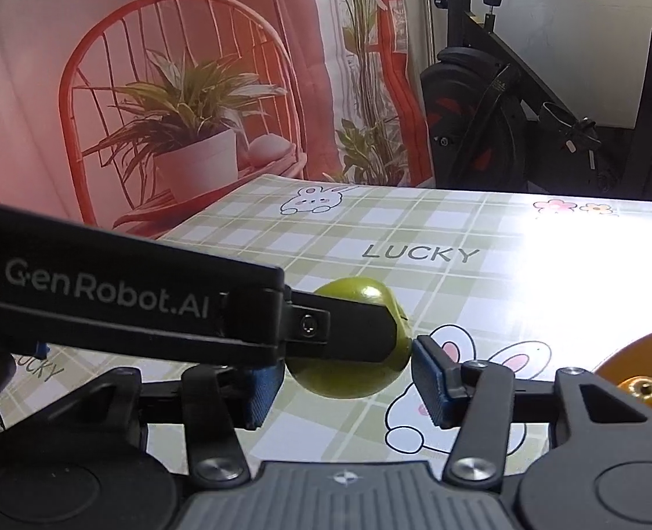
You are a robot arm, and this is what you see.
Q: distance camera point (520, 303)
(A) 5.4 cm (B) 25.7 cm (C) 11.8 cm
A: (B)
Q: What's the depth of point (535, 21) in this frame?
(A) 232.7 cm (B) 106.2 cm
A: (B)
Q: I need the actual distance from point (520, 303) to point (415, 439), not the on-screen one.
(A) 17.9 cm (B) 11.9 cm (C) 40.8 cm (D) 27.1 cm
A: (B)
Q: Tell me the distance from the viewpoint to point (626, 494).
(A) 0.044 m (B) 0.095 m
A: (A)
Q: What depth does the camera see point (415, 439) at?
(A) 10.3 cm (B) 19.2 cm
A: (B)
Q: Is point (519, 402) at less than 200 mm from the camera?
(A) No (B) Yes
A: (B)
